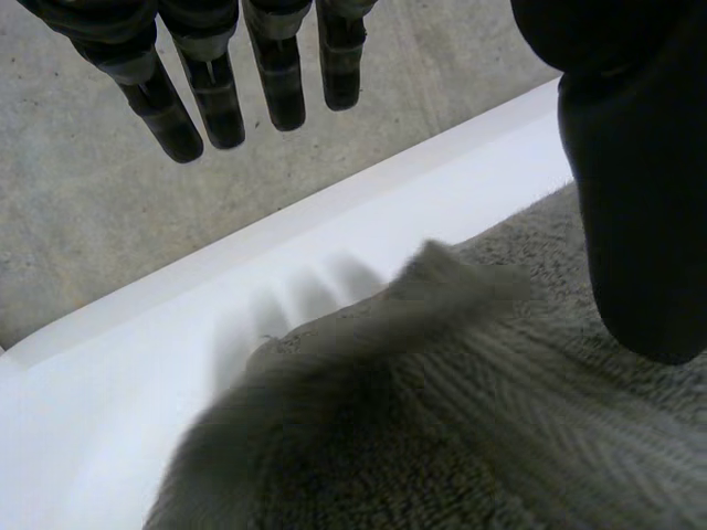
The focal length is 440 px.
Question: I'm trying to tell which is farther from the camera, pixel (474, 21) or pixel (260, 268).
Answer: Pixel (474, 21)

Question: the depth at pixel (19, 45)?
Answer: 0.412 m

Question: please estimate depth for pixel (51, 213)
Answer: 0.457 m

Question: For this image, determine the depth of pixel (483, 134).
Answer: 0.457 m

Question: i need the depth for pixel (77, 235)
Answer: 0.470 m

Question: how far away is pixel (3, 337) from the camera in this shot
Answer: 0.470 m

Question: How far apart are pixel (77, 235) and pixel (19, 45) in real space, point to point?
Answer: 0.188 m

